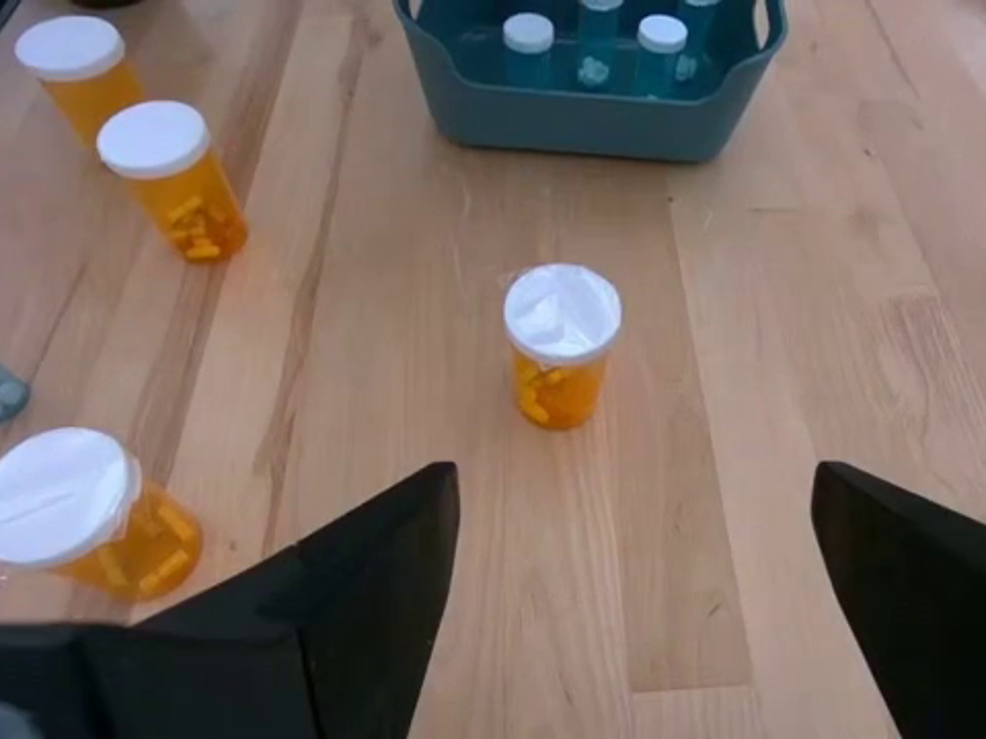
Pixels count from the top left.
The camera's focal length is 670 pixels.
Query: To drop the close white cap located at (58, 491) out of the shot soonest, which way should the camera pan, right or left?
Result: right
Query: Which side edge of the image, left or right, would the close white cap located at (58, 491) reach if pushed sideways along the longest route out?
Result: right
